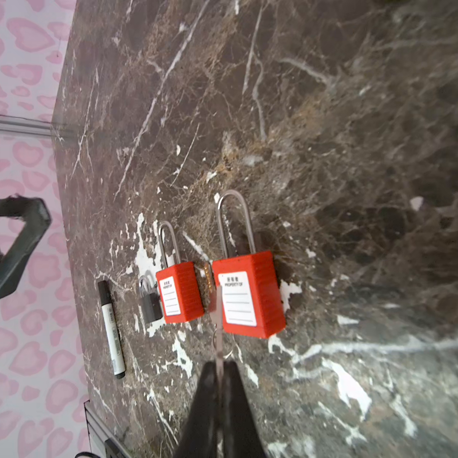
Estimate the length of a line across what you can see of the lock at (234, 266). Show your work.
Real size ~ 4.0 cm
Edge pixels: (213, 270), (272, 259)
Apparent size = sqrt((272 - 213)**2 + (270 - 259)**2) = 60 px
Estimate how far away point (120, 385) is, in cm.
43.1
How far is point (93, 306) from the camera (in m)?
0.519
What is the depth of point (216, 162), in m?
0.192
